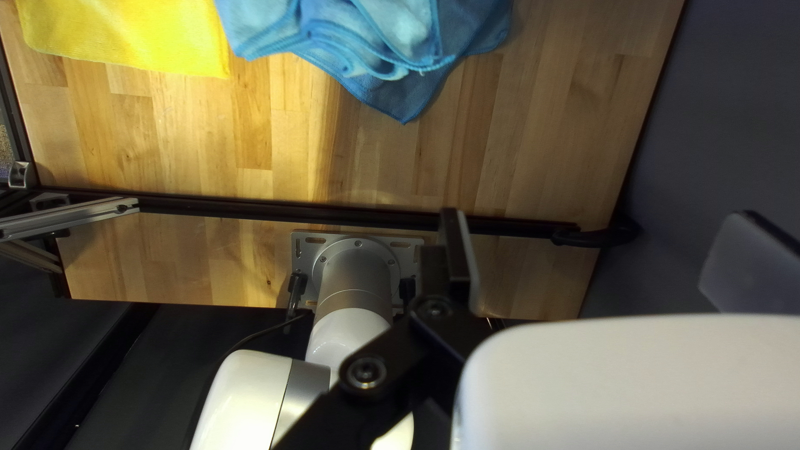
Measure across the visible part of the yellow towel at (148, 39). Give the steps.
Real size ≈ 21.1 cm
Endpoints: (24, 39), (226, 39)
Apparent size = 226 - 24 = 202 px
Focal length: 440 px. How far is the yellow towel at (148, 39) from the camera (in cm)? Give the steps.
Distance = focal length · real size / apparent size = 440 · 21.1 / 202 = 46.0 cm
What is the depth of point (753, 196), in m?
0.409
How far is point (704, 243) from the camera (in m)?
0.465
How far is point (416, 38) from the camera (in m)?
0.497
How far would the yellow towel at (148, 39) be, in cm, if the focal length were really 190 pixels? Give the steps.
Distance = focal length · real size / apparent size = 190 · 21.1 / 202 = 19.8 cm
